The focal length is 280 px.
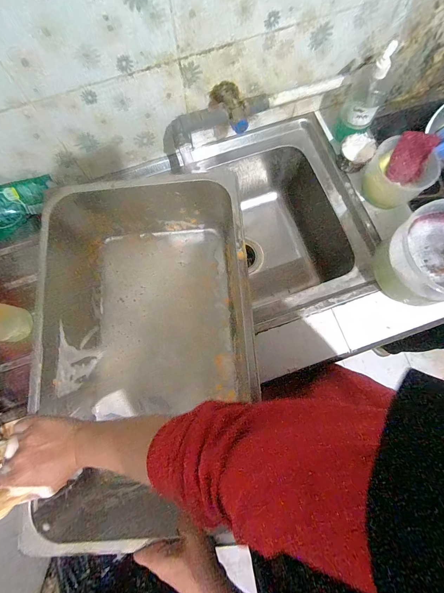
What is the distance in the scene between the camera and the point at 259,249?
2.721 feet

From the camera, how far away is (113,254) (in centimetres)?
60.2

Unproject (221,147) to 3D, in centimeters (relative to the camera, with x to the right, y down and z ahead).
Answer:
(0.0, -36.0, 68.1)

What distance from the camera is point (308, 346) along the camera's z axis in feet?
1.804

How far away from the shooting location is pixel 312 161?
0.674 meters

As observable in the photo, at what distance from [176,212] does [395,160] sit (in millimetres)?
467

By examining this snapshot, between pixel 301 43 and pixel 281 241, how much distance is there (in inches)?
16.75

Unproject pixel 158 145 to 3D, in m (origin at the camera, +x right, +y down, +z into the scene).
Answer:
(-0.142, -0.336, 0.624)

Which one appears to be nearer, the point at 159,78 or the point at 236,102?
the point at 159,78

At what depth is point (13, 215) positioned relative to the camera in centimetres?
60.7

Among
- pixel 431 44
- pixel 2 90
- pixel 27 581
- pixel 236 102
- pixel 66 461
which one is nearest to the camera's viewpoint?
pixel 66 461

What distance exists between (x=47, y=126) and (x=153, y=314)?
390mm

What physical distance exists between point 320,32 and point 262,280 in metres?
0.519

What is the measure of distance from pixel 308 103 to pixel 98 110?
473mm

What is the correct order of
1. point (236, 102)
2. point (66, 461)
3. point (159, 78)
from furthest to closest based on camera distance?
point (236, 102), point (159, 78), point (66, 461)

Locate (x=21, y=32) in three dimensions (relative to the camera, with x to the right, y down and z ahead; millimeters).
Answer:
(-265, -349, 370)

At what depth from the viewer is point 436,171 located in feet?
1.826

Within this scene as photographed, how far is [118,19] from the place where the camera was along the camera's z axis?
392 mm

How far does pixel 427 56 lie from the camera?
696mm

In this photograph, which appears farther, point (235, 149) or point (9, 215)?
point (235, 149)

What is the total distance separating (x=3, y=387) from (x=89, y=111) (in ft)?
1.828

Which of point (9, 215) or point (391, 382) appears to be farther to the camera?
point (391, 382)

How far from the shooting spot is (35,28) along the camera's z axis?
0.371 metres
